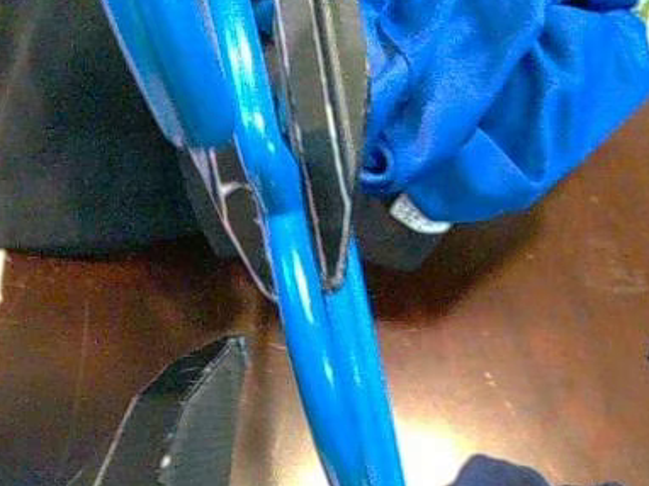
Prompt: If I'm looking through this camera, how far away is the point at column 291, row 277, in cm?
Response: Roughly 10.7 cm

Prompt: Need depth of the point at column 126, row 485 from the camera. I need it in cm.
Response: Roughly 7.6 cm

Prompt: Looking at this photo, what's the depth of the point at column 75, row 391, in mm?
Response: Roughly 306 mm

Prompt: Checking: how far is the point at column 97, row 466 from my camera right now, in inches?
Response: Roughly 3.1 in

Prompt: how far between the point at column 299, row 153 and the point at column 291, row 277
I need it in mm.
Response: Roughly 26 mm

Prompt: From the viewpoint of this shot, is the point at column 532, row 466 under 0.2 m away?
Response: No

